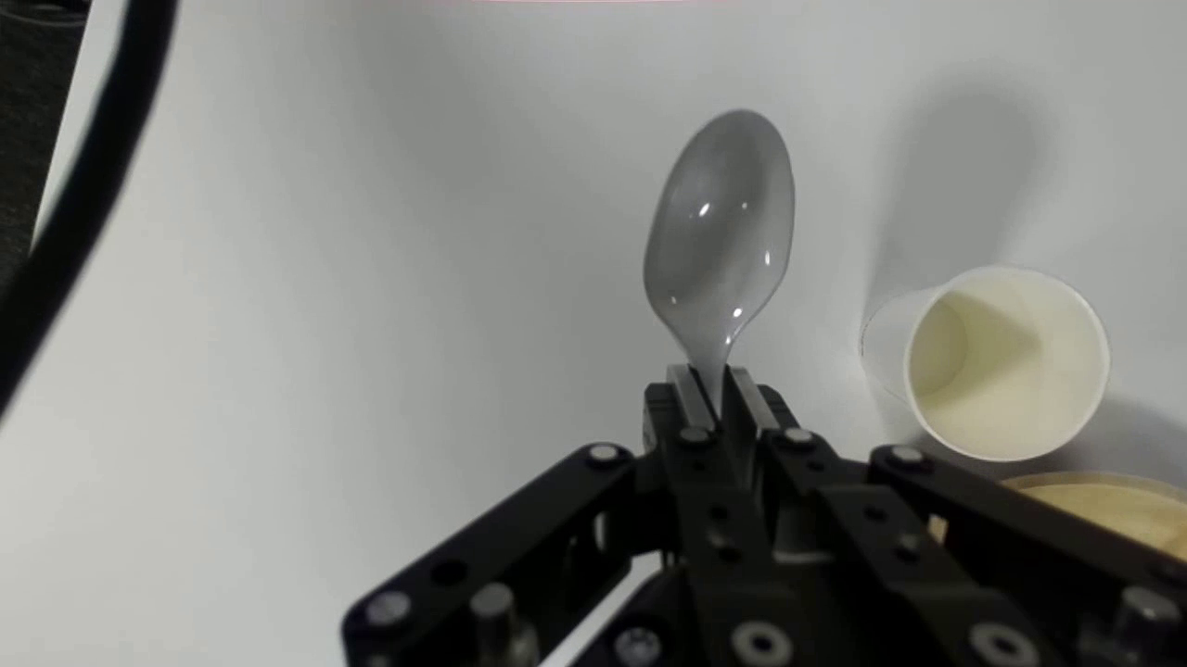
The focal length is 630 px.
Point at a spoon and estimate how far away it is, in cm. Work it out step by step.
Pixel: (719, 242)
Edge pixels: (649, 233), (782, 277)
Span in the image = √((782 − 649)² + (277 − 233)²) = 140 px
True span ≈ 3.8 cm
Distance = focal length × true span / span in the image = 630 × 3.8 / 140 = 17.1 cm
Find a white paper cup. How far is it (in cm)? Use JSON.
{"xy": [987, 344], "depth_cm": 31.6}
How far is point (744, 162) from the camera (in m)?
0.16
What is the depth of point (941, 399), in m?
0.33
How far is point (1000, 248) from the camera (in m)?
0.33
